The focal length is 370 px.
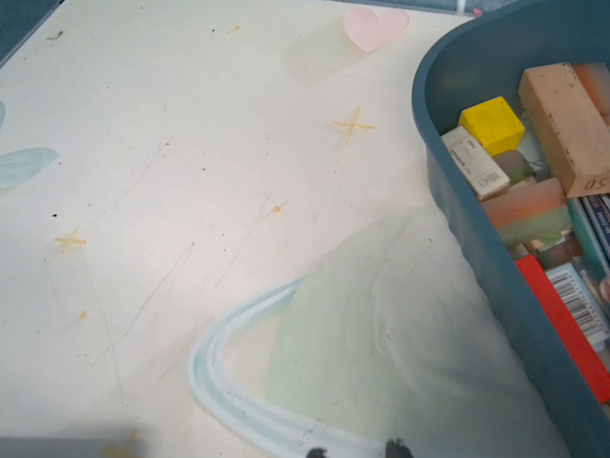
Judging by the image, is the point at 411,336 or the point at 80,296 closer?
the point at 411,336

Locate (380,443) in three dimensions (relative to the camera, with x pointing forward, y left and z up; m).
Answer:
(0.165, -0.035, -0.092)

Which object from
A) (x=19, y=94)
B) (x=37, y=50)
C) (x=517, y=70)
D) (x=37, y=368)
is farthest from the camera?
(x=37, y=50)

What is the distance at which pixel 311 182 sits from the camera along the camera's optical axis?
24.2 cm

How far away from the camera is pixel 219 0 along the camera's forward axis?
13.93 inches

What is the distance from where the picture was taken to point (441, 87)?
187 mm

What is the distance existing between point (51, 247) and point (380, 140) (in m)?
0.23

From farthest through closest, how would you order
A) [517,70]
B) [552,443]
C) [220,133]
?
1. [220,133]
2. [517,70]
3. [552,443]

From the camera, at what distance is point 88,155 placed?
0.30 metres

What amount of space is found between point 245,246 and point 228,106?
0.374ft

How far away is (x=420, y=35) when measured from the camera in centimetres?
28.2

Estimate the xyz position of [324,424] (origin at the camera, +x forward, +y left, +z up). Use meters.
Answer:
(0.174, -0.010, -0.087)

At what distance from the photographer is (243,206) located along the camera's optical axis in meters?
0.24

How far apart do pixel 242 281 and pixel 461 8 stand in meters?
0.27

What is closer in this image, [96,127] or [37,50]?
[96,127]

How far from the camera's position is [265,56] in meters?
0.31

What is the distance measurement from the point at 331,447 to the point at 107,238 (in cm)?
18.6

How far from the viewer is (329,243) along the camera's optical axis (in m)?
0.22

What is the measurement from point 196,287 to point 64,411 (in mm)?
87

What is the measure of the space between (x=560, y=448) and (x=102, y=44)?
1.416 ft

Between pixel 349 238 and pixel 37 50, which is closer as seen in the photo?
pixel 349 238

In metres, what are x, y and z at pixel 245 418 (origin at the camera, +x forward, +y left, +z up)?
(0.184, 0.028, -0.087)

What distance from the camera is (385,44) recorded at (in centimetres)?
28.5
